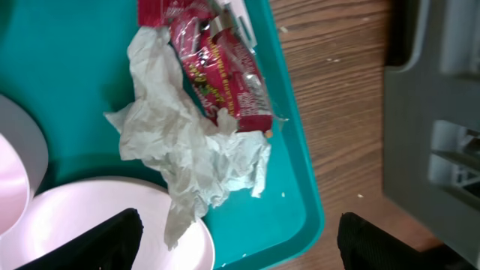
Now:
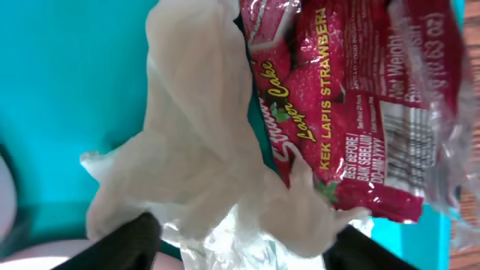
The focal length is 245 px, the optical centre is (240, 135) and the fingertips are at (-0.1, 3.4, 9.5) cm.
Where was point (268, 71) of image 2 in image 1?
[193, 69]
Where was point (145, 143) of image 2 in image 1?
[137, 105]
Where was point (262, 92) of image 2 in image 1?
[192, 80]
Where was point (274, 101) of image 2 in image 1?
[200, 84]
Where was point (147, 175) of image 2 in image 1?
[142, 120]
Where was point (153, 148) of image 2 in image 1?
[142, 107]
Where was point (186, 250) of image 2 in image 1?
[164, 169]
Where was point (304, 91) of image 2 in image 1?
[213, 77]
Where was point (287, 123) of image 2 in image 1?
[209, 95]
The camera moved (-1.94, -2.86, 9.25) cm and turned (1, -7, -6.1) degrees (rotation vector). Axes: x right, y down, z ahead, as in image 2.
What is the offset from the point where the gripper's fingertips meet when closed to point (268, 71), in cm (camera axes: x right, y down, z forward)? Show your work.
Same point in image 1: (193, 69)
Lens distortion: small
With the camera's turn undone = (193, 69) rotated by (-1, 7, 6.1) degrees = (230, 71)
Parallax in x = 230 - 268 = -38 px
Pixels from centre = 230 - 240 = -10 px
Depth = (focal length * move right - pixels from centre * move ahead) / parallax = (245 * (-1.94) - (-10) * 9.25) / (-38) = (-475.3 - (-92.5)) / (-38) = -382.8 / (-38) = 10.1 cm
Right of the camera = (x - centre x) * depth / focal length = (268 - 240) * 10.1 / 245 = 1.2 cm
Down from the camera = (y - centre y) * depth / focal length = (71 - 135) * 10.1 / 245 = -2.6 cm
From the fingertips = (right, down, depth) - fingertips = (1.2, -2.6, 10.1) - (-0.1, 3.4, 9.5) = (1.3, -6.0, 0.6) cm
Between the fingers? no
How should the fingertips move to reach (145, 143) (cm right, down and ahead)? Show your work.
Same point in image 1: (137, 105)
Lens distortion: small
With the camera's turn undone = (137, 105) rotated by (-1, 7, 6.1) degrees = (174, 102)
Parallax in y = 102 - 143 = -41 px
Pixels from centre = 102 - 135 = -33 px
Depth = (focal length * move down - pixels from centre * move ahead) / parallax = (245 * (-2.86) - (-33) * 9.25) / (-41) = (-700.7 - (-305.25)) / (-41) = -395.45 / (-41) = 9.6 cm
Right of the camera = (x - centre x) * depth / focal length = (145 - 240) * 9.6 / 245 = -3.7 cm
Down from the camera = (y - centre y) * depth / focal length = (143 - 135) * 9.6 / 245 = 0.3 cm
From the fingertips = (right, down, depth) - fingertips = (-3.7, 0.3, 9.6) - (-0.1, 3.4, 9.5) = (-3.6, -3.1, 0.1) cm
Between the fingers? no
